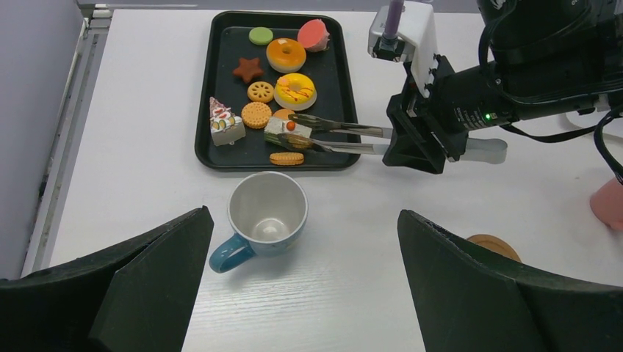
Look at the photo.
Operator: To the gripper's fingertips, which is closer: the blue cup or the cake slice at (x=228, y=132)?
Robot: The blue cup
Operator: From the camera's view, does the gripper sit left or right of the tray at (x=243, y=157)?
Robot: Right
